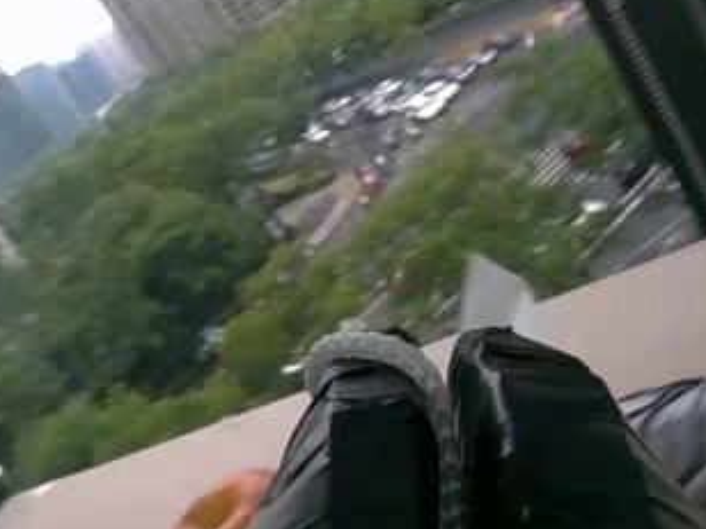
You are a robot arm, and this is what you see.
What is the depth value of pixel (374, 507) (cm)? roughly 6.5 cm
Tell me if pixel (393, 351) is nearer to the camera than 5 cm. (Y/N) N
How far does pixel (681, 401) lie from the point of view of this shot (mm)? roughly 311 mm
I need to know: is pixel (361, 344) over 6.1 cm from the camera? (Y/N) Y
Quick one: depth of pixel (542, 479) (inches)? roughly 2.6 in
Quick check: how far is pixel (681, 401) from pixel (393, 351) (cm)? roughly 25.1 cm
